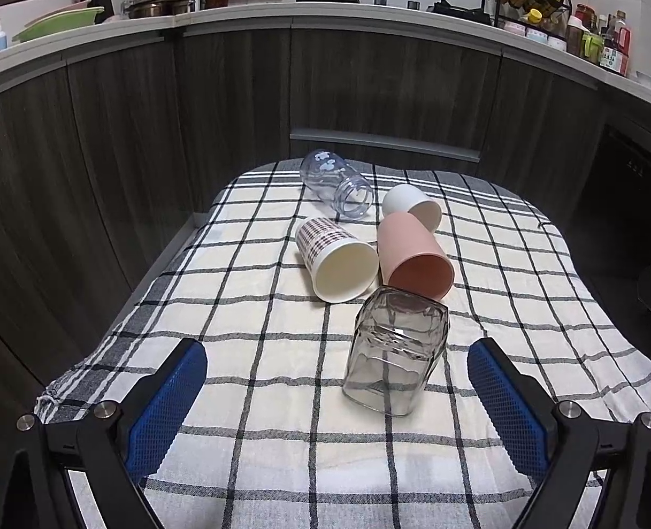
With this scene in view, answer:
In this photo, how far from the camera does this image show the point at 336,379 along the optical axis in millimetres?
276

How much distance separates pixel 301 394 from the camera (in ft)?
0.865

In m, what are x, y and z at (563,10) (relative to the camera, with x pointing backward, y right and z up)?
(-0.731, 0.932, 0.990)

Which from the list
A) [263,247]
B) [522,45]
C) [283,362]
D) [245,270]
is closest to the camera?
[283,362]

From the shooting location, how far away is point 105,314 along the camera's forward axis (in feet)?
2.356

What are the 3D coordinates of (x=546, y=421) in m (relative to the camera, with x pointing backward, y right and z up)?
(-0.061, 0.054, -0.040)

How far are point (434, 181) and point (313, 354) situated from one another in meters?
0.433

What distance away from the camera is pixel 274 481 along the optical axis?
202 mm

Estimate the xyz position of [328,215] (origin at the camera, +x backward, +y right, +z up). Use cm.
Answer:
(-48.2, 0.5, 7.2)

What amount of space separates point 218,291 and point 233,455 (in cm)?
18.7

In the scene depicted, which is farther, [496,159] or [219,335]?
[496,159]

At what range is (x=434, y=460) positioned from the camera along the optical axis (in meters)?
0.217

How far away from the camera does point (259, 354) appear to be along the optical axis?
11.53 inches

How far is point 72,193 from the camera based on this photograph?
0.554 metres

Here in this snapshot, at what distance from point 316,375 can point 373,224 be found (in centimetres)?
25.7

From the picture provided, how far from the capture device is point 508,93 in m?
0.740

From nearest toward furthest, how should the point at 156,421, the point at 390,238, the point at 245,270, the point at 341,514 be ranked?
the point at 156,421, the point at 341,514, the point at 390,238, the point at 245,270

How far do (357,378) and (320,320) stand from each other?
0.105 metres

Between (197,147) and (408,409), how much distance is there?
1.040 m

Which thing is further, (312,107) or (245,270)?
(312,107)

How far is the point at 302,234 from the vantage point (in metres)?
0.372

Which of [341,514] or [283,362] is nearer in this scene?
[341,514]

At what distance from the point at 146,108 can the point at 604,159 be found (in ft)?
4.503
